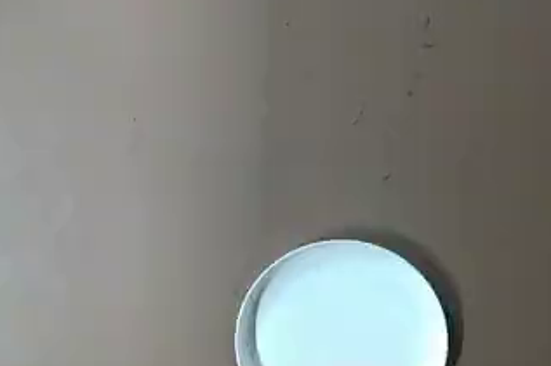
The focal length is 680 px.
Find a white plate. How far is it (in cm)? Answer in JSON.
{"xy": [341, 314], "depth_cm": 59.2}
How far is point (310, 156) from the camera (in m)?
0.583
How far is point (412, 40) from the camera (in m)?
0.571
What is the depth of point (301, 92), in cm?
57.8
